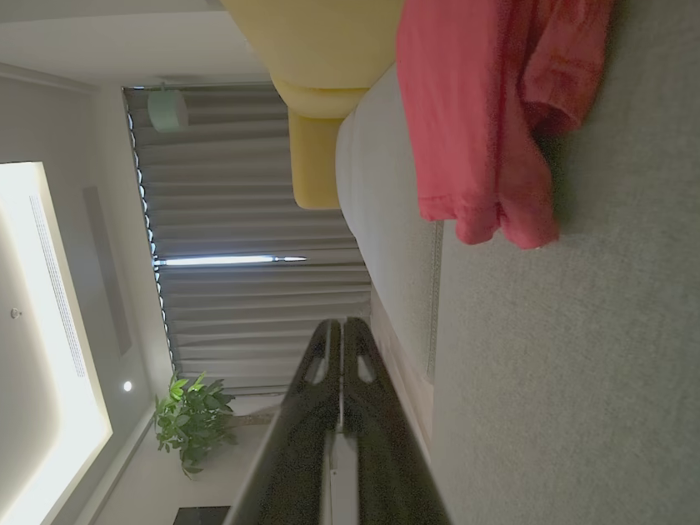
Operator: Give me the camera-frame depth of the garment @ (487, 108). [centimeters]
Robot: 17.6 centimeters
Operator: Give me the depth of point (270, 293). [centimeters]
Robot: 394.2 centimeters
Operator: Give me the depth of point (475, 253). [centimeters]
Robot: 29.7 centimeters
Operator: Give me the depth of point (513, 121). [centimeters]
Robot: 17.6 centimeters
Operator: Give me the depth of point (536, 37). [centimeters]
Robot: 16.8 centimeters
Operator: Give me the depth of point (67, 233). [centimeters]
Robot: 299.5 centimeters
